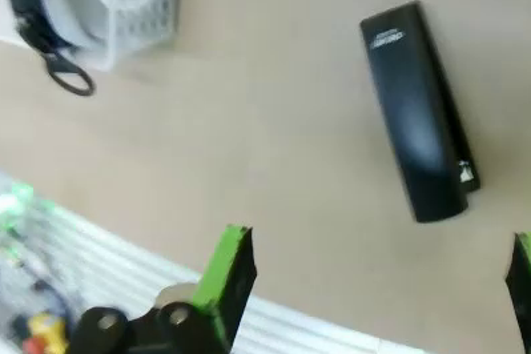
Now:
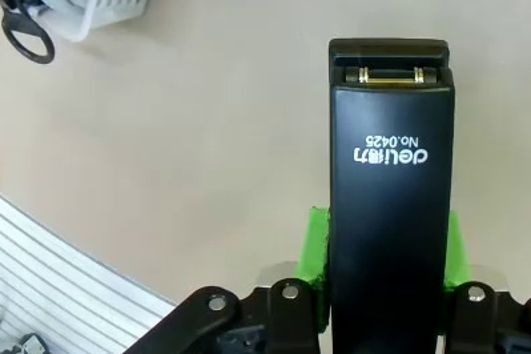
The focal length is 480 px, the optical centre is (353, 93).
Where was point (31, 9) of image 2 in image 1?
[63, 51]
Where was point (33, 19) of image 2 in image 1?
[67, 59]
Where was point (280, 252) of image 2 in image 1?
[339, 233]
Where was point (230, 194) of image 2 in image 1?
[283, 184]
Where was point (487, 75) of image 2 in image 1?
[499, 20]
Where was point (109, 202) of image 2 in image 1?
[181, 211]
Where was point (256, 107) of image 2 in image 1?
[287, 97]
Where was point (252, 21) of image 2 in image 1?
[266, 18]
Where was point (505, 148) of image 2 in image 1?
out of view
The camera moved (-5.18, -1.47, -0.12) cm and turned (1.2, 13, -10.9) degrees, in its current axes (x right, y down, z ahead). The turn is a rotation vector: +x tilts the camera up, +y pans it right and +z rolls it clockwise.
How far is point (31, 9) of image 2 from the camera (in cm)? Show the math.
In image 1: (63, 51)
Lens distortion: too large to triangulate
Depth ~ 21.3 cm
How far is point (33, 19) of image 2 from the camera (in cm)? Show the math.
In image 1: (67, 59)
Lens distortion: too large to triangulate
Depth ~ 21.8 cm
